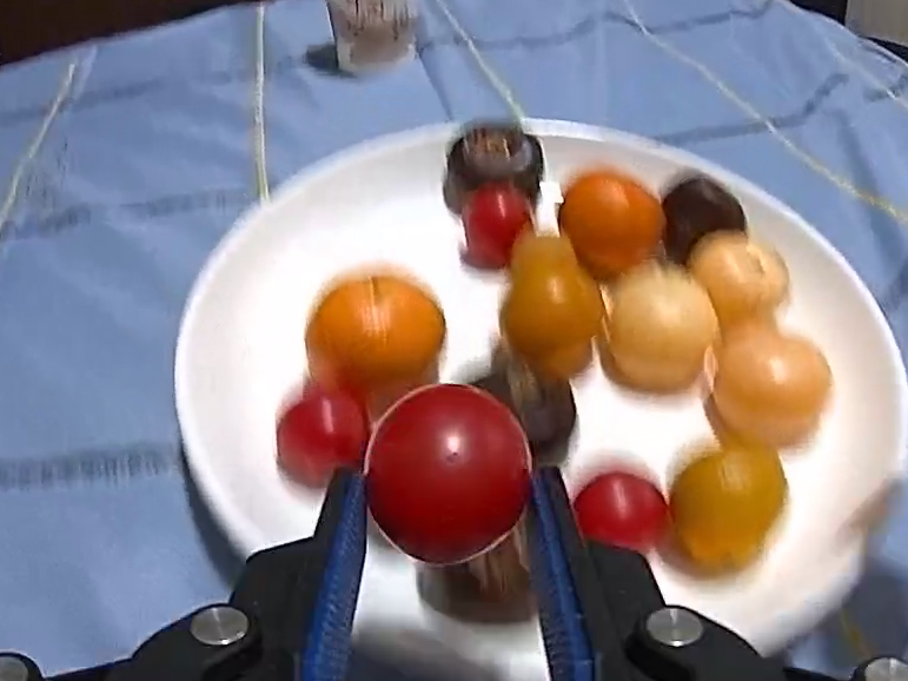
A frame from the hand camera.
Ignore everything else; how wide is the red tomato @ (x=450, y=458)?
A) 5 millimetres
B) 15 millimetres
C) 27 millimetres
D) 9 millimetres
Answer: C
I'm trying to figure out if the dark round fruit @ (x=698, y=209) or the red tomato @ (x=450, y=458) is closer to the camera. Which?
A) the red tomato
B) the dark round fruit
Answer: A
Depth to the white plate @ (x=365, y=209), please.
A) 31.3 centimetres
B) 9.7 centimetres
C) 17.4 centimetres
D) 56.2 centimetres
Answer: A
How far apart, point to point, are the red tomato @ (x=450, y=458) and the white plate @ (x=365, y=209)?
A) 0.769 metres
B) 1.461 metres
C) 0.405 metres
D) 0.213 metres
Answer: D
